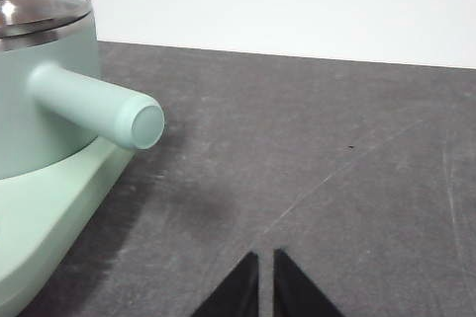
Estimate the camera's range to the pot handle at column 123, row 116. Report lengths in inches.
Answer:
It's roughly 9.1 in from the lens.
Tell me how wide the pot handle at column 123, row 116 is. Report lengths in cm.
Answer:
Something like 2.7 cm.
